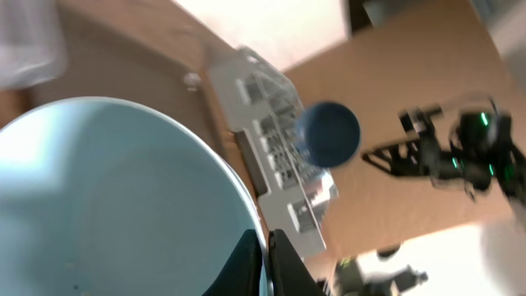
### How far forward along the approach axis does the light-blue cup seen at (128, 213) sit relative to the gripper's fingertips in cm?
2.6 centimetres.

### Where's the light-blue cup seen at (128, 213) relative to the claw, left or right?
Left.

